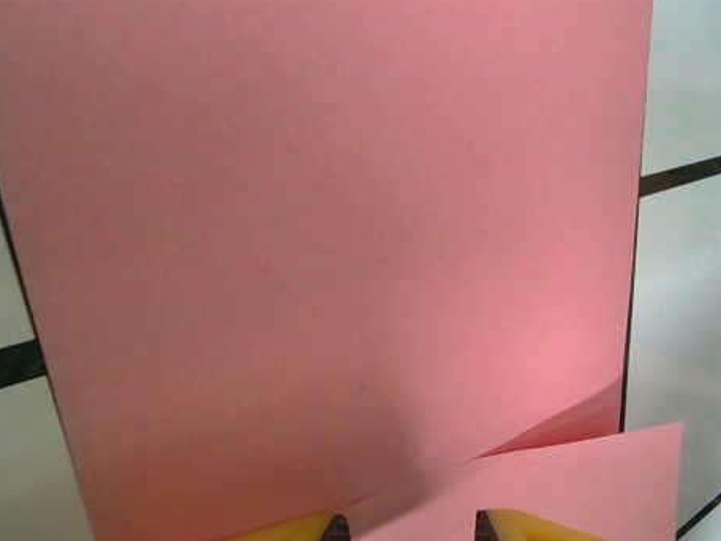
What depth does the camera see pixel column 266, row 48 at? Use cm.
about 7.1 centimetres
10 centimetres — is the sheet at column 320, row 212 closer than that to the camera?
yep
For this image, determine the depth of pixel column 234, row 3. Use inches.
about 2.7 inches
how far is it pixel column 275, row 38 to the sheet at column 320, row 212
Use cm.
about 2.0 centimetres
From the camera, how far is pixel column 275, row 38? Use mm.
about 71 millimetres
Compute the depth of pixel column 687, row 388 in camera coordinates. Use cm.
about 14.6 centimetres
